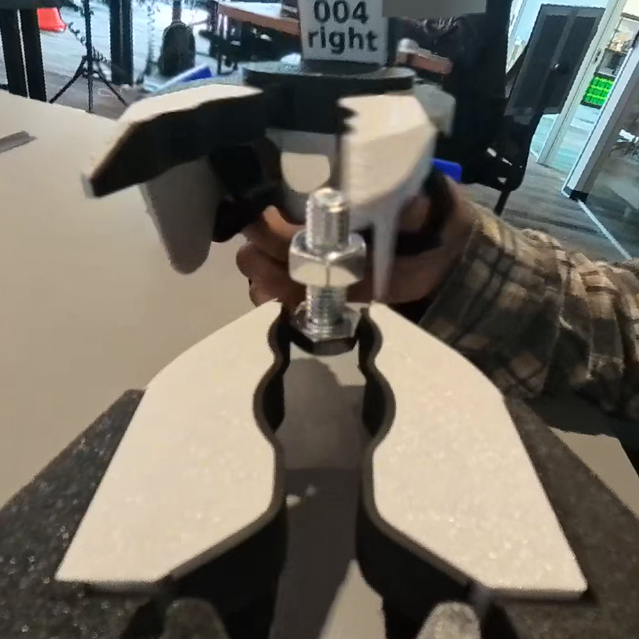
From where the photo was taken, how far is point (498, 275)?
0.29 m

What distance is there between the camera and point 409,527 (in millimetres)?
68

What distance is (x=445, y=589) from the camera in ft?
0.21

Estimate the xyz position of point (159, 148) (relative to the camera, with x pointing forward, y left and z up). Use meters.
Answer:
(0.145, 0.045, 0.047)

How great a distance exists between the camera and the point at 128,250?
0.42m

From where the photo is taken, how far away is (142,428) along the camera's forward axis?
0.09 m

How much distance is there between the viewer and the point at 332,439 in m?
0.28

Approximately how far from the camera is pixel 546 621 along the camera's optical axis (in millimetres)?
57

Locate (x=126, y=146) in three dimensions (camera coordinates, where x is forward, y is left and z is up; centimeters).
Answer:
(13.4, 5.0, 4.4)

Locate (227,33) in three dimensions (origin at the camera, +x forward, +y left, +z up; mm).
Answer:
(3929, 687, 2132)

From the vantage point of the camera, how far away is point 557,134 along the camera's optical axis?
473.2 cm

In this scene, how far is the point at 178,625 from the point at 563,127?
544.4 centimetres

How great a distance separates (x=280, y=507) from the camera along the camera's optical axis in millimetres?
71
